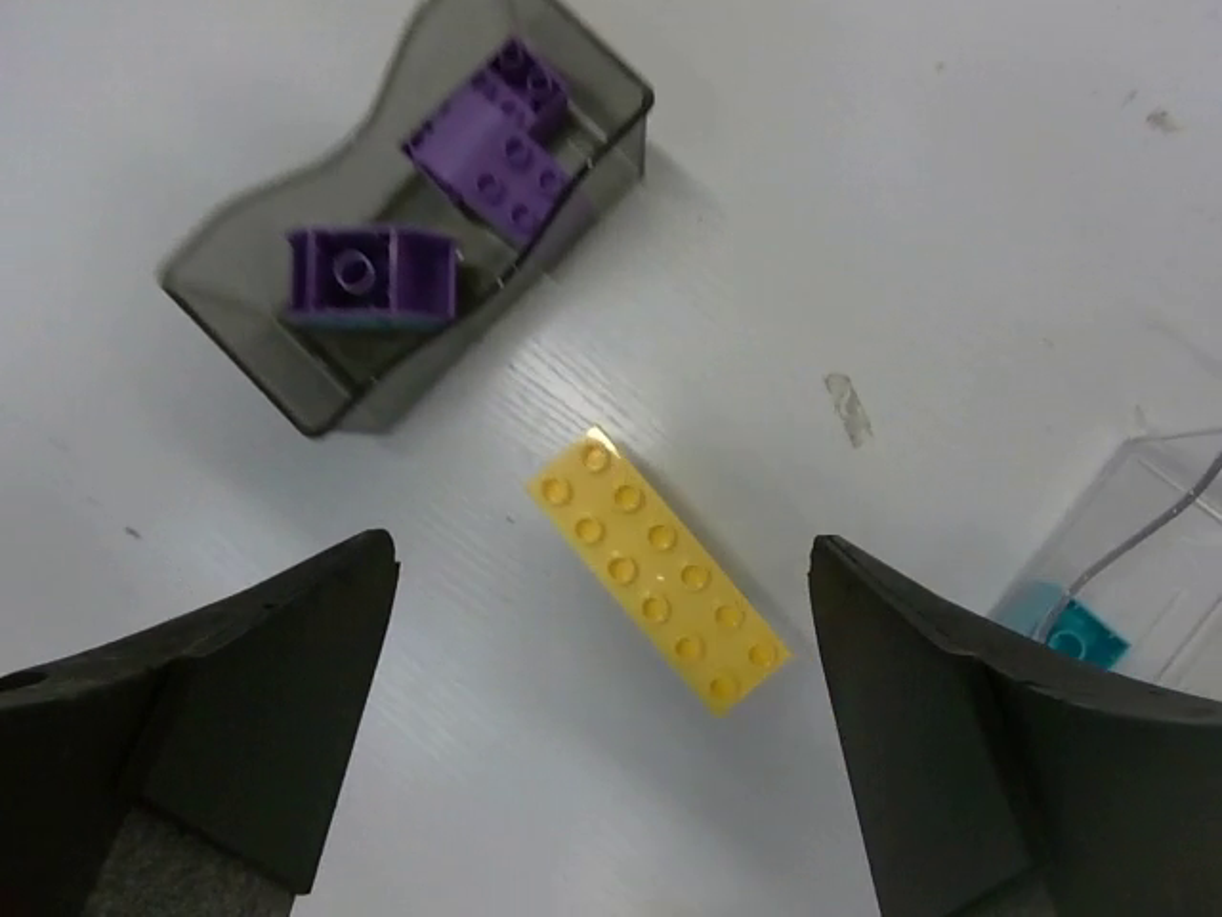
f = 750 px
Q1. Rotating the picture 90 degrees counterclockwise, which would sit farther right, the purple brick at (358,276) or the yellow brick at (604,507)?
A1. the yellow brick

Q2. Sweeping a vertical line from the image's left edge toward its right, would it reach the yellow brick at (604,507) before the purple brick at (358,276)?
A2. no

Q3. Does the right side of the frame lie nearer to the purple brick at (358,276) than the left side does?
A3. no

